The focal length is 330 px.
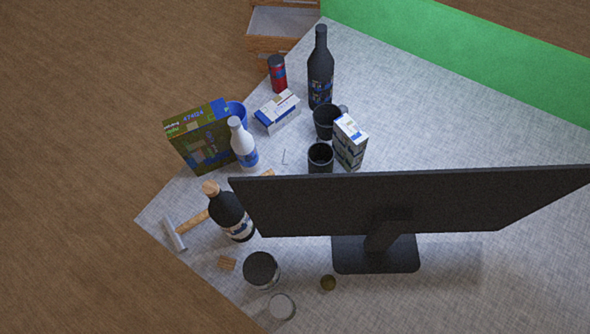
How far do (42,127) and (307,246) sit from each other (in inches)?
75.37

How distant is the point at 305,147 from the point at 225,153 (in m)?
0.24

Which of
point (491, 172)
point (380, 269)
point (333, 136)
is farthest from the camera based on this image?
point (333, 136)

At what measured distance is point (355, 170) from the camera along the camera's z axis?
3.070 ft

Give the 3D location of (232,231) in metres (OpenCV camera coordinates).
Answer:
(-0.147, 0.152, 0.769)

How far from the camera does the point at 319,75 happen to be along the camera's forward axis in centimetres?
88.6

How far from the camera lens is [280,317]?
66.6 centimetres

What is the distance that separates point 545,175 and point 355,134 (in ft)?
1.29

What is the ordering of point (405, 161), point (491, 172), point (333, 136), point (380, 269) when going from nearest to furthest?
point (491, 172) < point (380, 269) < point (333, 136) < point (405, 161)

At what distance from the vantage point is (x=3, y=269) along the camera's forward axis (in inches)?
61.66

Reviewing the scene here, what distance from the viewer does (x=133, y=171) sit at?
1.76 metres

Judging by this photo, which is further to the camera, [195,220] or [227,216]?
[195,220]

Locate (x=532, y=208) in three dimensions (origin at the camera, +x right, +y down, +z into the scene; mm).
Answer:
(454, 79, 621)

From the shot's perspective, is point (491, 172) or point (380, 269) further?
point (380, 269)

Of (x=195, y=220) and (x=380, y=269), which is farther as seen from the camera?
(x=195, y=220)

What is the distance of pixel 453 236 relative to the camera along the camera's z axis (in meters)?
0.85

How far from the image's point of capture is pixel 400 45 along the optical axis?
3.703ft

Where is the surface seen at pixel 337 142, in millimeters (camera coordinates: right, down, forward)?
(114, -65, 883)

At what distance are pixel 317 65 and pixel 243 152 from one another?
303 millimetres

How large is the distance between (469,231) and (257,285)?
50.8cm

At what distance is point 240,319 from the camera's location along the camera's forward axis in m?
1.41

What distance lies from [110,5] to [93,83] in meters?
0.73

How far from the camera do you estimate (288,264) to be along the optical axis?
2.761 feet
